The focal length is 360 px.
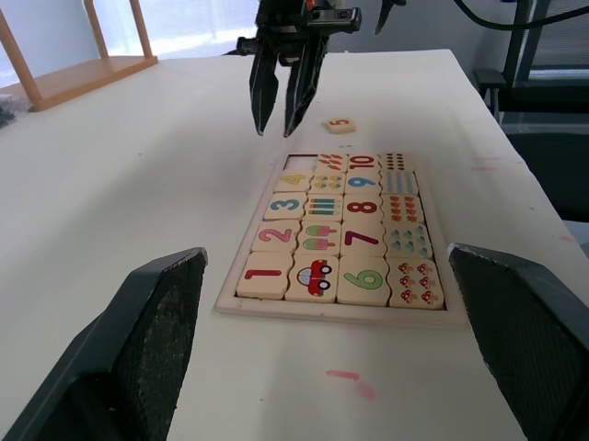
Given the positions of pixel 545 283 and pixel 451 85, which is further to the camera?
pixel 451 85

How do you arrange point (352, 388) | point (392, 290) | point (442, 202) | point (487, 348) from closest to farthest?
1. point (487, 348)
2. point (352, 388)
3. point (392, 290)
4. point (442, 202)

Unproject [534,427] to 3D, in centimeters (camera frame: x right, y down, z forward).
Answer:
(4.5, 4.0, 6.7)

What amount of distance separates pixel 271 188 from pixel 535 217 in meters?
0.20

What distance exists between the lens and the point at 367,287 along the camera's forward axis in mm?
200

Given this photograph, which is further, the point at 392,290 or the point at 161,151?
the point at 161,151

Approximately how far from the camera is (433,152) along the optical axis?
13.58 inches

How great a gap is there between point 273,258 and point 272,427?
3.87 inches

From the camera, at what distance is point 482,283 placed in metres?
0.09

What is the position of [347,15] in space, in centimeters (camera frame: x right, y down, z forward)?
(3.5, -14.0, 24.6)

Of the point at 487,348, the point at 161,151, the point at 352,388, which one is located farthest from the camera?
the point at 161,151

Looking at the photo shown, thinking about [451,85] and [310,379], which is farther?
[451,85]

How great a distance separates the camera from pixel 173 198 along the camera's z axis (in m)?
0.31

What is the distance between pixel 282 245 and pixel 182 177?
0.15 meters

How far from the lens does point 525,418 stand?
0.07 metres

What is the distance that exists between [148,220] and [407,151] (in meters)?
0.24

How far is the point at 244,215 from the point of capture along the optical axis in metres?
0.28

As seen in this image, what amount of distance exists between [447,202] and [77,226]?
290mm

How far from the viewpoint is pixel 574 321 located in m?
0.06

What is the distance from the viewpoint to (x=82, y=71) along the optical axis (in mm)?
718

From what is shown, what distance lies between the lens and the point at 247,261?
0.739 ft

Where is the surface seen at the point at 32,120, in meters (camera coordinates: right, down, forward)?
(-0.391, -0.144, 0.523)
